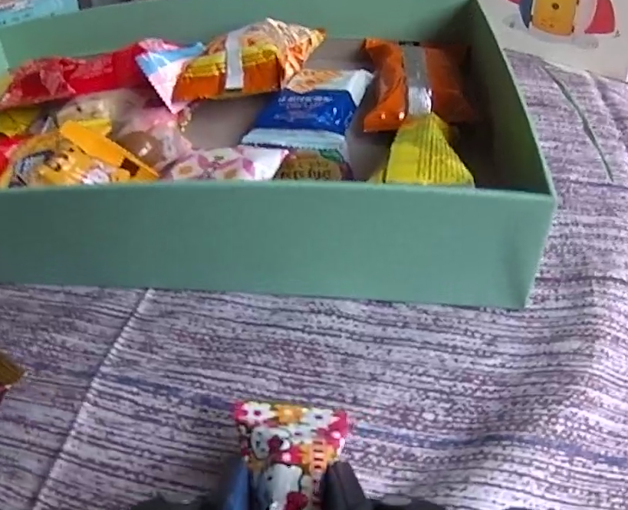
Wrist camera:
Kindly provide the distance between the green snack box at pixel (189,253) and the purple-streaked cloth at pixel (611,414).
~175 mm

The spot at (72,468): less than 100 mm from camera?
no

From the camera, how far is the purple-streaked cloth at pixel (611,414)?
~185 mm

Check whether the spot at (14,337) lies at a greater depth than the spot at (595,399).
yes

